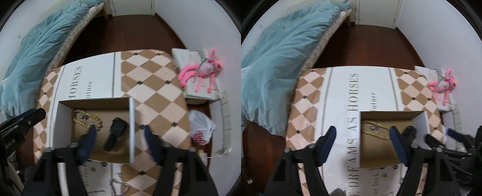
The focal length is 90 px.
**Question:** distance camera the open cardboard box seen at (93, 100)
(Unit: cm) Leave out the unit.
**Answer:** 18.6

**Question:** distance camera the patterned tablecloth seen at (158, 96)
(Unit: cm) Leave out the unit.
**Answer:** 23.2

**Question:** distance camera the surface at (95, 32)
(Unit: cm) Leave out the unit.
**Answer:** 117.3

**Question:** distance camera the surface at (53, 84)
(Unit: cm) Leave out the unit.
**Answer:** 31.2

**Question:** distance camera the surface at (109, 73)
(Unit: cm) Leave out the unit.
**Answer:** 28.0

**Question:** distance camera the surface at (136, 103)
(Unit: cm) Leave out the unit.
**Answer:** 23.6

